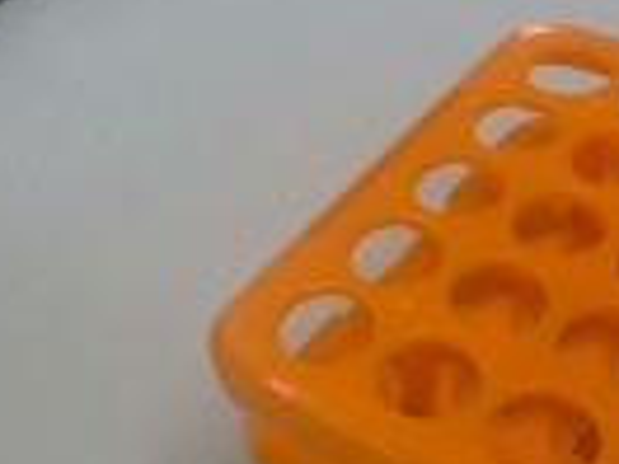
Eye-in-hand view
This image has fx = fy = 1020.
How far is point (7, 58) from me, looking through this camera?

0.364 m.

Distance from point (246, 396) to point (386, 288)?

0.034 m.

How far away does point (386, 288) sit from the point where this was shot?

0.195 m.

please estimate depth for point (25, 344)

0.263 m.

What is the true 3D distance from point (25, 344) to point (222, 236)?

0.061 m.

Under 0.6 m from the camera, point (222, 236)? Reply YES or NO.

YES.

